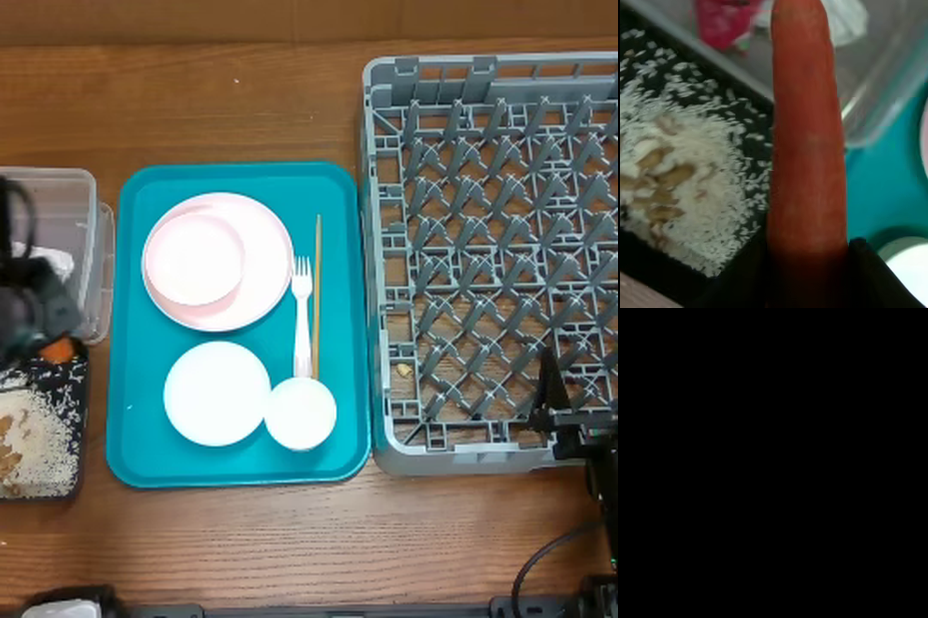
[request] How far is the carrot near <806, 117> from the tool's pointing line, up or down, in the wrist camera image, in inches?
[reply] up 1.6 inches
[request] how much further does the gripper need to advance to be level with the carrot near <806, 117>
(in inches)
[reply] approximately 0.4 inches
